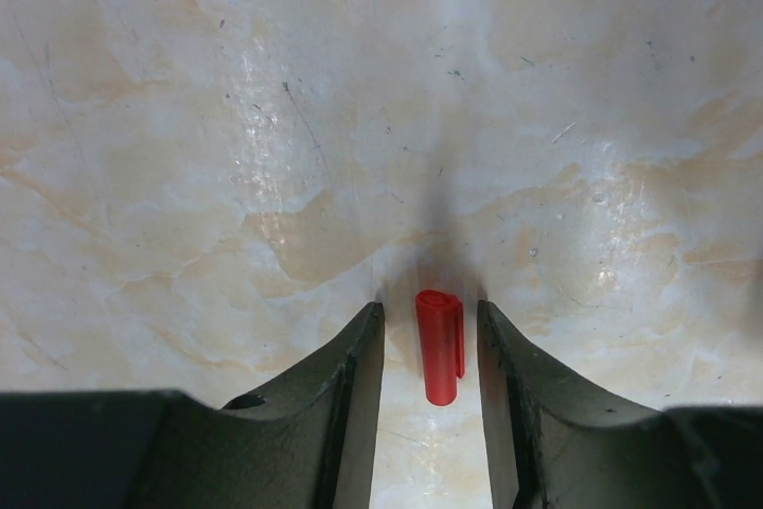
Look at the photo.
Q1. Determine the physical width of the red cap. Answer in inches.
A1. 0.6 inches

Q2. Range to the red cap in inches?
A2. 5.6 inches

